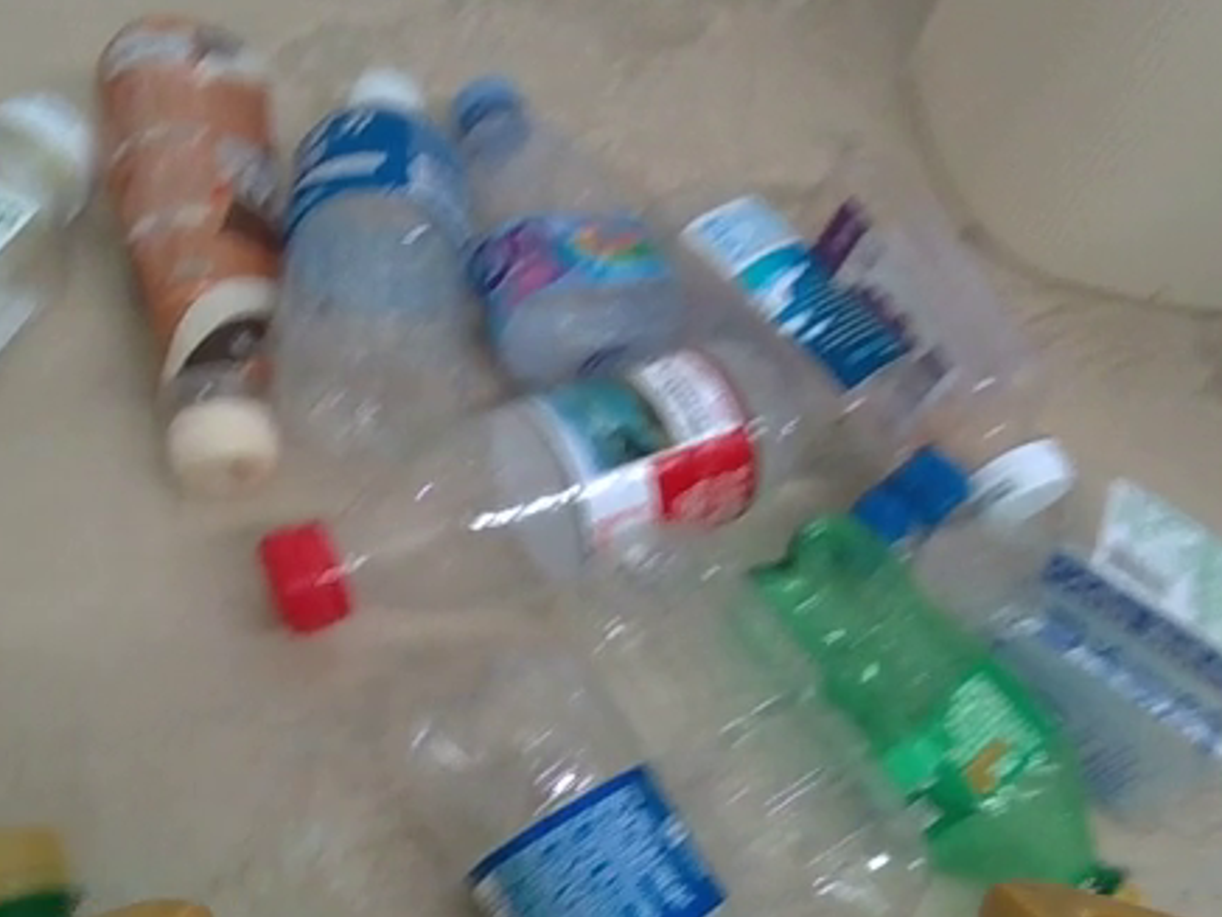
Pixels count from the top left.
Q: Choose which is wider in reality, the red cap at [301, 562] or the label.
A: the label
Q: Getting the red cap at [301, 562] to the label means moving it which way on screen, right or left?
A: right
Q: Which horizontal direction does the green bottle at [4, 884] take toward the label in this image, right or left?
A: right
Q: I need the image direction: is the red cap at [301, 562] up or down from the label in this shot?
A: up
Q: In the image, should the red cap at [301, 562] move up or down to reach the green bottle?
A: down
